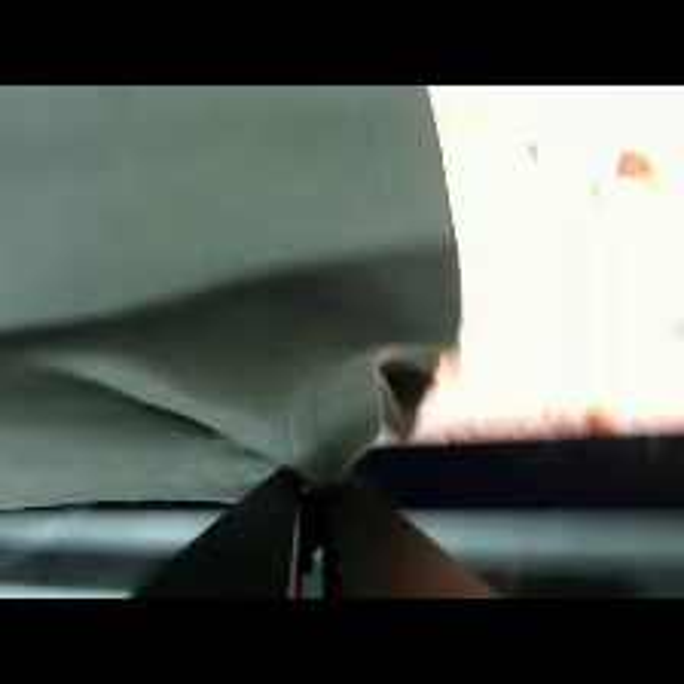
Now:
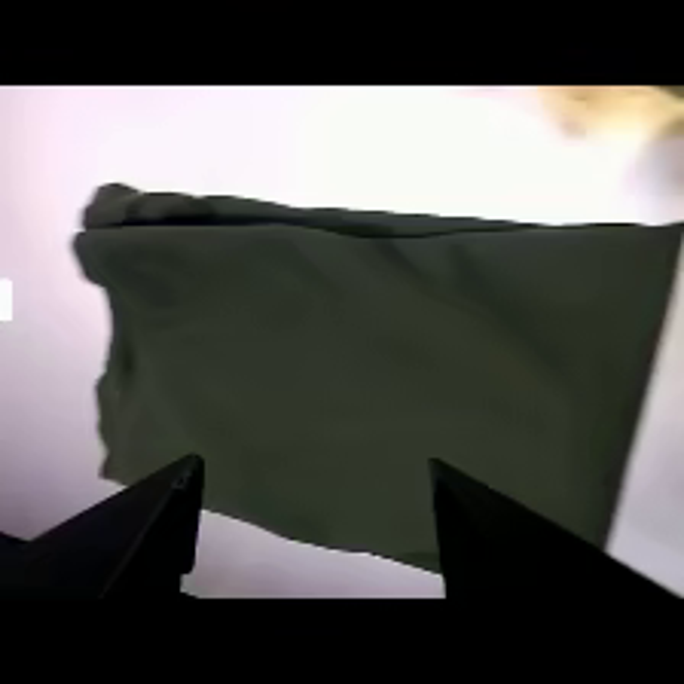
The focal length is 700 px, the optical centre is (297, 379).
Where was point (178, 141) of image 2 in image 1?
out of view
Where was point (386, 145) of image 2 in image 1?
out of view
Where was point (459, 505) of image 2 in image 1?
on the gripper
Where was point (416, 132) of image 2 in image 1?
out of view
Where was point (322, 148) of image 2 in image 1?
out of view
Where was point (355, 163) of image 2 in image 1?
out of view
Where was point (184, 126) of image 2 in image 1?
out of view
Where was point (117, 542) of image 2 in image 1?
on the gripper
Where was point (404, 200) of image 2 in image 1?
out of view
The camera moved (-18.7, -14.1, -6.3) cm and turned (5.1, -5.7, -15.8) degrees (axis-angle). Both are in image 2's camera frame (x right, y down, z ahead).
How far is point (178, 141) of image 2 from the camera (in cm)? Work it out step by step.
Same point in image 1: out of view, so can't triangulate
Depth ~ 42.5 cm
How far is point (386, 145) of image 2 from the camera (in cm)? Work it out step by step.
Same point in image 1: out of view, so can't triangulate
Depth ~ 35.7 cm
